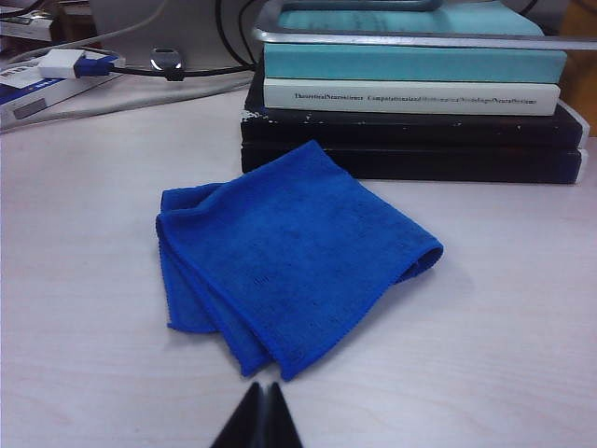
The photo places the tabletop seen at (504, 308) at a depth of 26.7 cm.
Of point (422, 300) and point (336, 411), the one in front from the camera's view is point (336, 411).
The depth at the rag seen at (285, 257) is 27.6 cm.
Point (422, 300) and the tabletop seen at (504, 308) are 5.0 cm apart.
